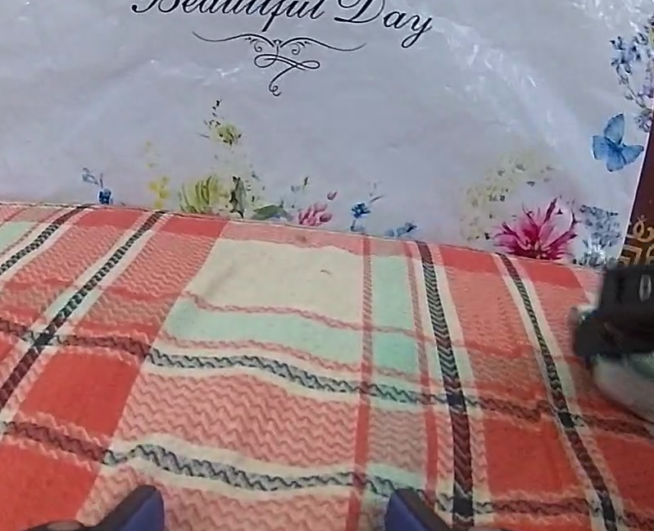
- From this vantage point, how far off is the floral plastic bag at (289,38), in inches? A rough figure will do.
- Along the camera's viewing axis, the floral plastic bag at (289,38) is 13 inches out.
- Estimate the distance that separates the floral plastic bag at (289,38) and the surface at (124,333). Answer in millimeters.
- The estimated distance from the surface at (124,333) to the floral plastic bag at (289,38) is 196 millimeters.
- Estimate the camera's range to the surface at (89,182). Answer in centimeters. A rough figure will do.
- Seen from the camera, the surface at (89,182) lies at a depth of 36 centimeters.
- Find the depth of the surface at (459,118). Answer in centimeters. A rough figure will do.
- From where the picture was taken, the surface at (459,118) is about 34 centimeters away.
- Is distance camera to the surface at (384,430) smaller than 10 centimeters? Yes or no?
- no
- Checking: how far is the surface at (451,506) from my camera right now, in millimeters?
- Looking through the camera, the surface at (451,506) is about 156 millimeters away.
